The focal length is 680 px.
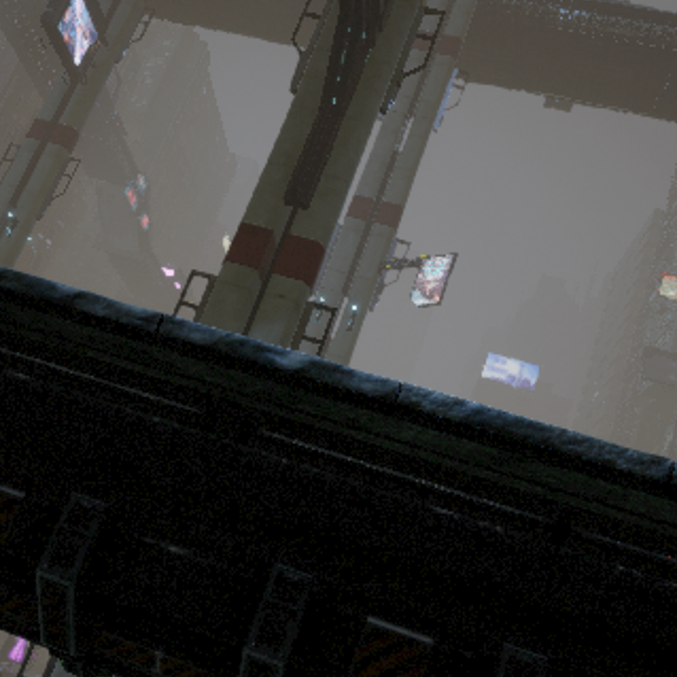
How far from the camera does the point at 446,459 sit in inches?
161

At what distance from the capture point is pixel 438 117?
3205cm

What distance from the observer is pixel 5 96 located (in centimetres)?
5968

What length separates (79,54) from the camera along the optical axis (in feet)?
105

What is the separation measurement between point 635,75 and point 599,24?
3.26 meters

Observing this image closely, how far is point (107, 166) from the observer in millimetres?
60034

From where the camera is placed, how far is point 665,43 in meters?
35.5

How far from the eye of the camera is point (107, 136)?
56.3 meters

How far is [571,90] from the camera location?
3920cm

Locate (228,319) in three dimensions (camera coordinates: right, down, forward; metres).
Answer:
(-2.61, -0.29, 15.68)

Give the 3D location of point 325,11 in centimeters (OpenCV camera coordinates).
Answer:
(-50, -845, 1991)

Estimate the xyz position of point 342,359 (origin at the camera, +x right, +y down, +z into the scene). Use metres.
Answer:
(0.02, 1.08, 26.89)

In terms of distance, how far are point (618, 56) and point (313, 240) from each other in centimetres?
2694

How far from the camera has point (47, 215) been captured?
6899cm
